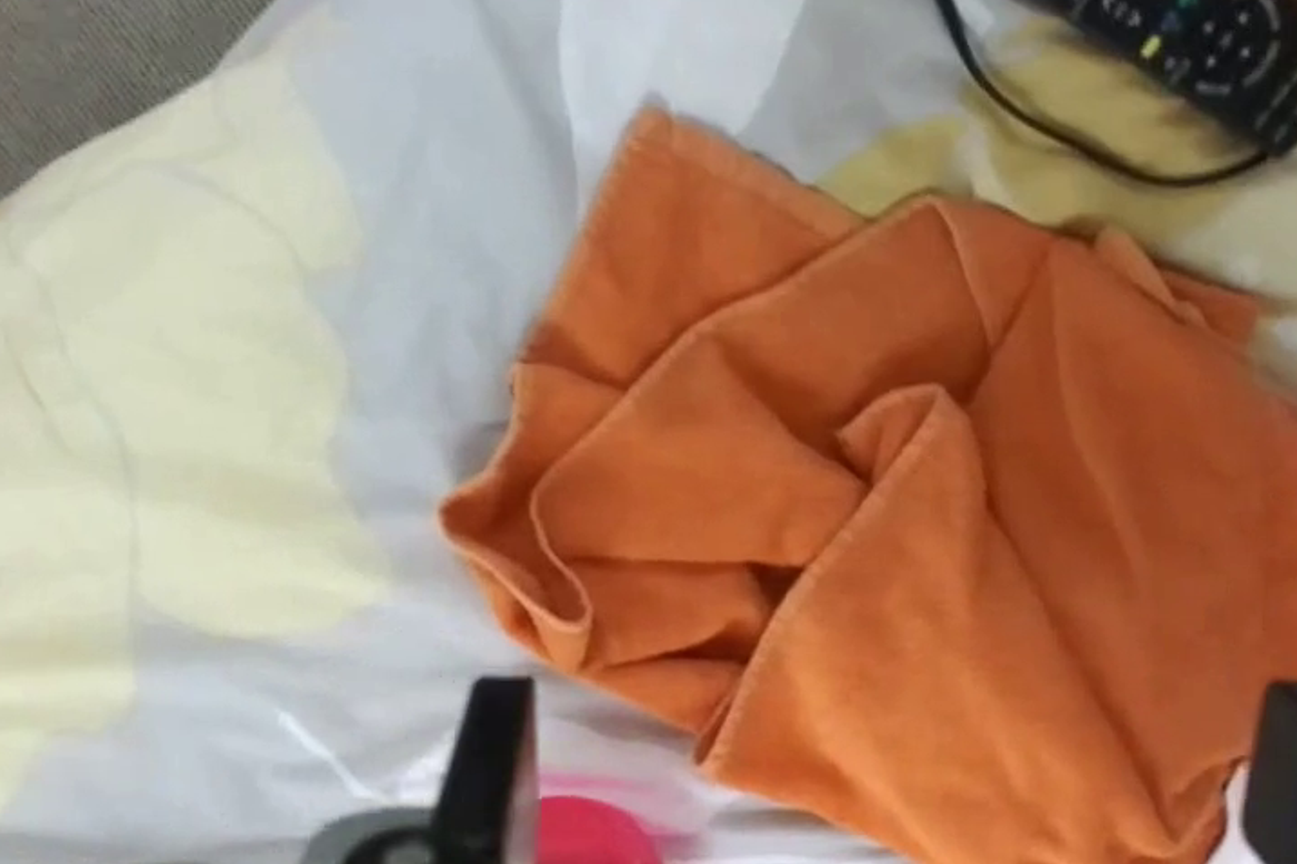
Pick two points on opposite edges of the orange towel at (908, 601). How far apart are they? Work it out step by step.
Actual size: about 28.3 cm
Opposite edges: (804, 811), (1092, 232)
Size in pixels = sqrt((1092 - 804)^2 + (811 - 232)^2) = 647 px
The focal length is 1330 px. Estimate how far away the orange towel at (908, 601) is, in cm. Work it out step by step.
Depth = focal length * actual size / size in pixels = 1330 * 28.3 / 647 = 58.2 cm
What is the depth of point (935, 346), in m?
0.57
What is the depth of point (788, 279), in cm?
55.5
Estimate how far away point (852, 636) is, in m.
0.56
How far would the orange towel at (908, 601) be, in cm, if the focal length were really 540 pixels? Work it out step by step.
Depth = focal length * actual size / size in pixels = 540 * 28.3 / 647 = 23.6 cm
